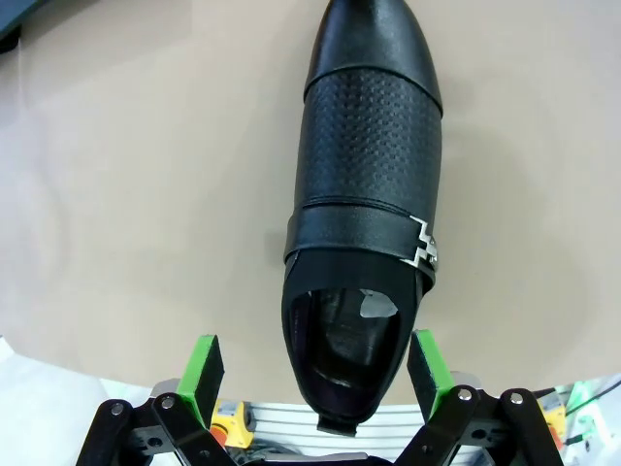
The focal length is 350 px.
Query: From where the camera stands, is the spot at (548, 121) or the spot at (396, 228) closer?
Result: spot at (396, 228)
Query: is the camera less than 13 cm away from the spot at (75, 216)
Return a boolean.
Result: False
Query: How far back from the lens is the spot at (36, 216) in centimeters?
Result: 30.2
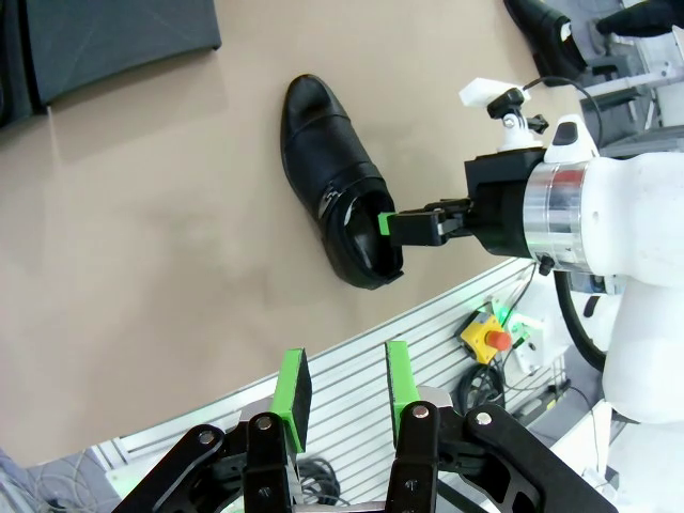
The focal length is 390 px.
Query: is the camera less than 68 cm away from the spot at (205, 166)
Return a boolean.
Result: True
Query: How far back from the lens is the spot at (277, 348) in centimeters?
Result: 48.3
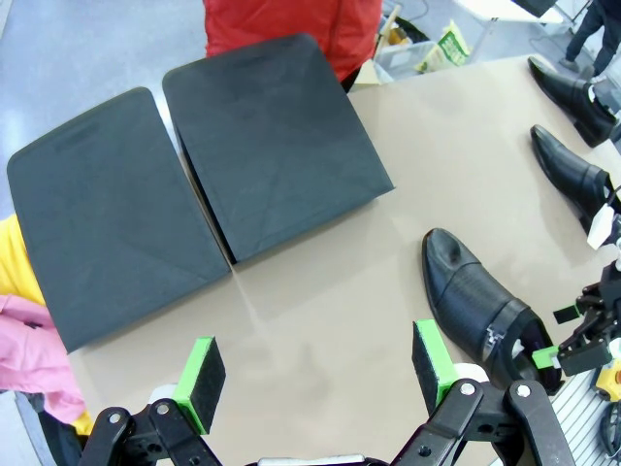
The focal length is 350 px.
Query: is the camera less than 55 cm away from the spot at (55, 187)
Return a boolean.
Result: True
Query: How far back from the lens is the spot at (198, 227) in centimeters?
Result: 36.4
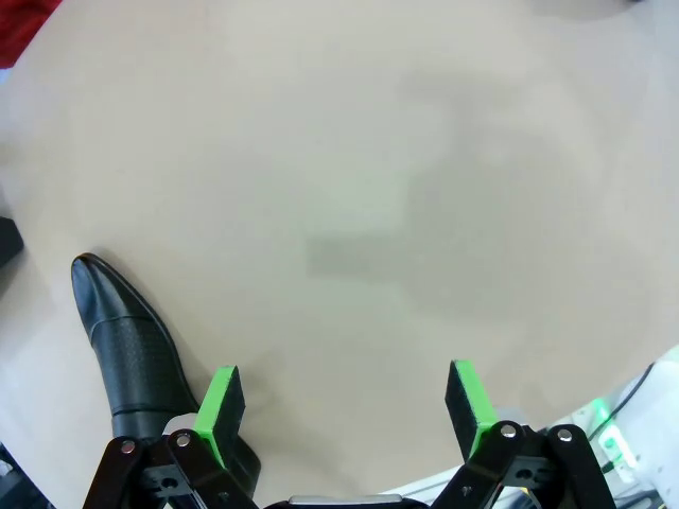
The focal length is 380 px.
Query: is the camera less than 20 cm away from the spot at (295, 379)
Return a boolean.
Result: False
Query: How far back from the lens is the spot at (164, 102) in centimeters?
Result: 26.3
